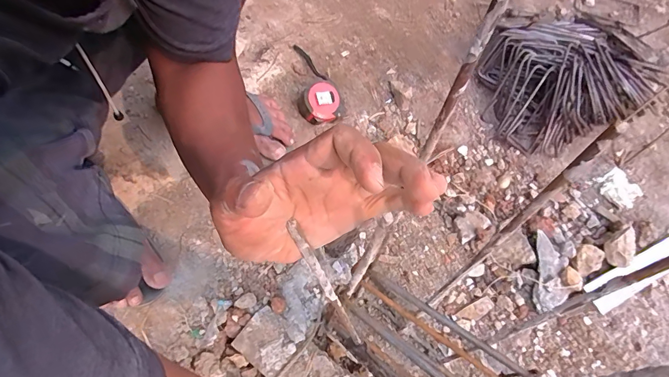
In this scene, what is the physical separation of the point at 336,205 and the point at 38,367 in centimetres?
18.2

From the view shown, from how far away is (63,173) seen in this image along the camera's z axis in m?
0.25

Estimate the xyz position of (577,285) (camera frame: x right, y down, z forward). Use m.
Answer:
(0.376, 0.151, 0.607)

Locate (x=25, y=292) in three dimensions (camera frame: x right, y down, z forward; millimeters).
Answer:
(-140, 47, 177)

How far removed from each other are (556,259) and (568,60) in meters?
0.34

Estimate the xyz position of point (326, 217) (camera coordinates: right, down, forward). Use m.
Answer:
(-0.006, 0.022, 0.294)

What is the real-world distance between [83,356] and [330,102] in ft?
1.87

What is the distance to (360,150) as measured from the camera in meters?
0.22

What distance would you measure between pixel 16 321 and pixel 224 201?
10.4 centimetres

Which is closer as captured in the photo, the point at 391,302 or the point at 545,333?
the point at 391,302

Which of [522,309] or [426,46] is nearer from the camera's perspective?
[522,309]

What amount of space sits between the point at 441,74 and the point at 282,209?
24.17 inches

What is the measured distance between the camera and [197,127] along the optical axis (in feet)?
1.19

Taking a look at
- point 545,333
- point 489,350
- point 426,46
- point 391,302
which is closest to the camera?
point 489,350

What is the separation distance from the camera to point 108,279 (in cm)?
25.0

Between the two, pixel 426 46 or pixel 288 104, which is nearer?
pixel 288 104

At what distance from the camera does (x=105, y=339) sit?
194 millimetres

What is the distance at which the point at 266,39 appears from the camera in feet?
2.60

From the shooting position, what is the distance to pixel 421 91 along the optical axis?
2.531 feet

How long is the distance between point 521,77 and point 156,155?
66.1 cm

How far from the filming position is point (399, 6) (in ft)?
2.82

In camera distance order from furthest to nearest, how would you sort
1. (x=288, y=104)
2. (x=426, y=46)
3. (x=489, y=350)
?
(x=426, y=46), (x=288, y=104), (x=489, y=350)

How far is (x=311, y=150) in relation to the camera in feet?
0.80
